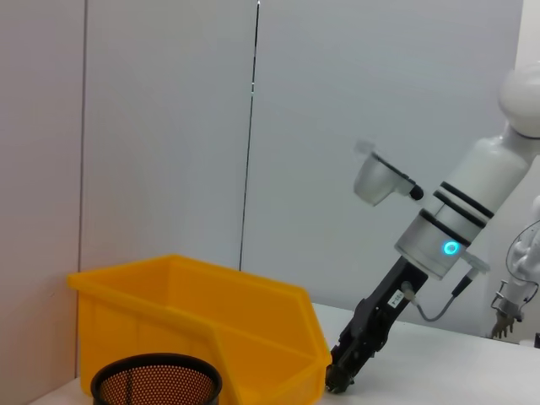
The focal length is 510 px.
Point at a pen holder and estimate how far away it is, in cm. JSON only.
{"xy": [156, 385], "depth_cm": 37.3}
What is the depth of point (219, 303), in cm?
56.1
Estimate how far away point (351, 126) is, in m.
0.825
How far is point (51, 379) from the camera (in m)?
0.513
